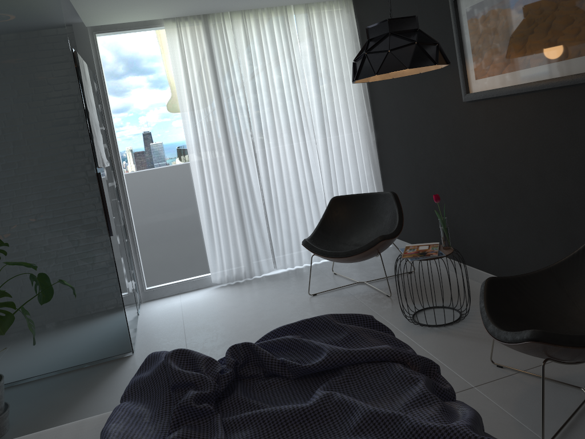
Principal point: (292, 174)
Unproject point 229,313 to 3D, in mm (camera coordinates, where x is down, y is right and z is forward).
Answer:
(1093, -492, 3968)

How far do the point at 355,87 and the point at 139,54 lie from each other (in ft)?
6.75

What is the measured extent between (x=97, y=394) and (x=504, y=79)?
3.07 meters

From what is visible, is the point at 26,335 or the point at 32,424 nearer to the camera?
the point at 32,424

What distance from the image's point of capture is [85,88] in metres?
3.49

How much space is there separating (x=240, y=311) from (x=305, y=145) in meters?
1.70

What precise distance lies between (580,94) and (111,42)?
374 centimetres

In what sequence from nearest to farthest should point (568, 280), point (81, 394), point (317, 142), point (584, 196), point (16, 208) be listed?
point (568, 280), point (584, 196), point (81, 394), point (16, 208), point (317, 142)

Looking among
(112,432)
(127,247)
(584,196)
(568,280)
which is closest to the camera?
(112,432)

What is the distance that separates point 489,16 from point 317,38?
2095 mm

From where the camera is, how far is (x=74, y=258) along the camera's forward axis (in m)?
3.35

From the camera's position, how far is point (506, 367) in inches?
98.7

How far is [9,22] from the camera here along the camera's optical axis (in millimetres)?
3191

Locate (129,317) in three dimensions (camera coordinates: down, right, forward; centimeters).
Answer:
(102, -117, 361)

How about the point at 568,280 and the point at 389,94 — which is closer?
the point at 568,280

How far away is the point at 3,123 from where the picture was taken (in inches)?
126

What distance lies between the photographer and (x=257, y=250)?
4826mm

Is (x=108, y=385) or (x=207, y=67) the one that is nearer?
(x=108, y=385)

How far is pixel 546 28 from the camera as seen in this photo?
268 cm

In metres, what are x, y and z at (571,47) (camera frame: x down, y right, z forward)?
(-0.64, 1.41, 2.54)

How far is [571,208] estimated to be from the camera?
9.03 feet

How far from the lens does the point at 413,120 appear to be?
426 cm

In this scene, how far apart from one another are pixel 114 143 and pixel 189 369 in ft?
10.6
